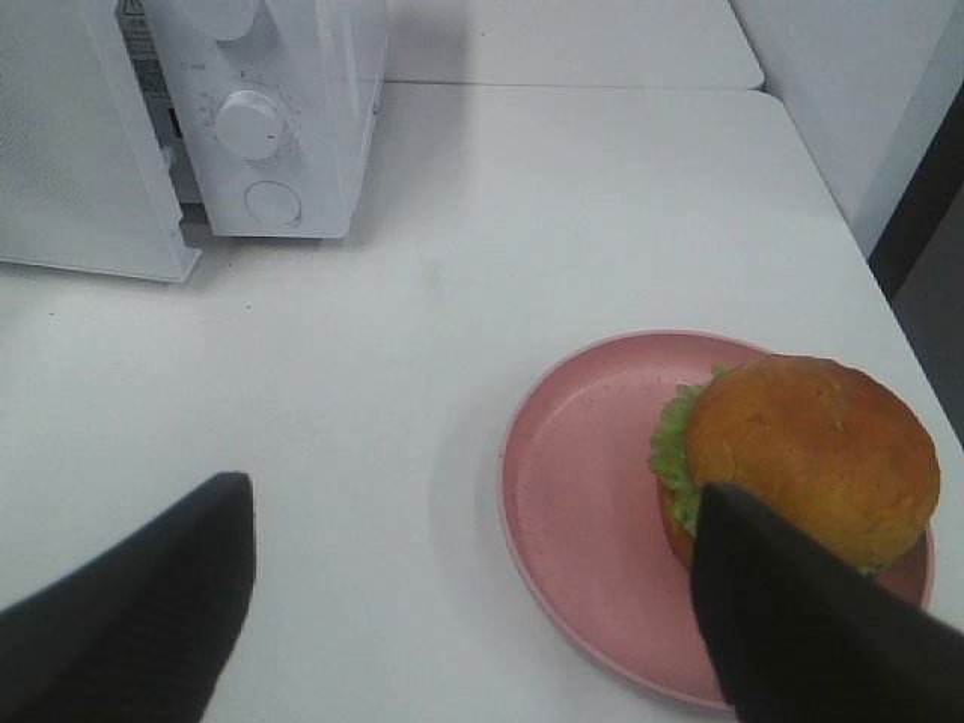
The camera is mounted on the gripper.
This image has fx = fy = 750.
[request] What planar move lines the claw up with the white microwave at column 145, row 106, no forward motion? [meters] Roughly is fine. Use signs: + is right and down.
[reply] (-0.18, -0.05)
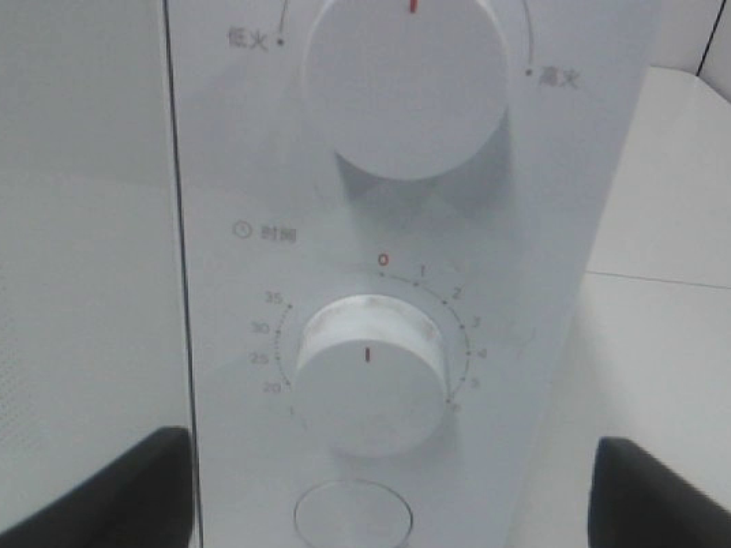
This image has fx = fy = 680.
[request] What planar move lines the claw up with the timer dial at column 370, row 382, no forward motion? [meters] Roughly is fine. Use signs: + is right and down.
[reply] (-0.01, -0.01)
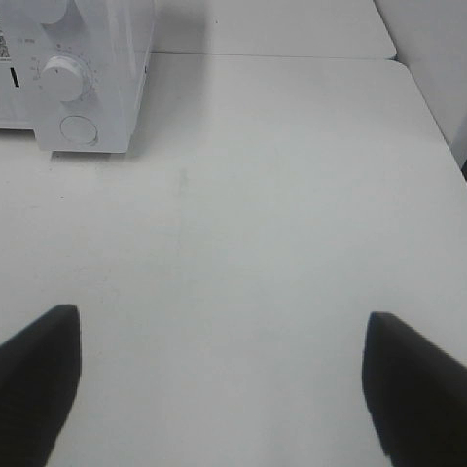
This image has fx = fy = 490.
[request] What planar move lines the claw up with the microwave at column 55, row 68, no forward motion? [meters] Roughly is fine. Count right and down as positive.
[reply] (-0.14, -0.05)
